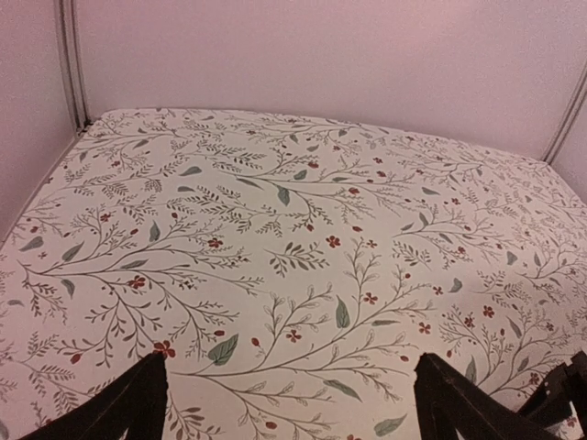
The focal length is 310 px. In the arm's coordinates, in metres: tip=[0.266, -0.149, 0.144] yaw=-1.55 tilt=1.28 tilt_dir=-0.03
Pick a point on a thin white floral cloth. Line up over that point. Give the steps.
Thin white floral cloth: pixel (292, 256)
Going straight down, the gripper lands at: (261, 432)
Gap right in the picture ≈ 0.023 m
Gap up in the picture ≈ 0.174 m
Picture right, in the arm's axes = (cos(yaw), sin(yaw)) = (cos(-1.55), sin(-1.55)) = (0.021, -1.000)
Picture up, in the arm's axes = (-sin(yaw), cos(yaw)) = (1.000, 0.021)
Move = gap right * picture right + gap up * picture up = 0.023 * (0.021, -1.000) + 0.174 * (1.000, 0.021) = (0.174, -0.019) m
Target = tip + move = (0.266, -0.149) + (0.174, -0.019) = (0.440, -0.168) m
Distance to move = sqrt(0.174^2 + (-0.019)^2) = 0.175 m
Already lined up (within 0.02 m)? 0.175 >= 0.02, so no
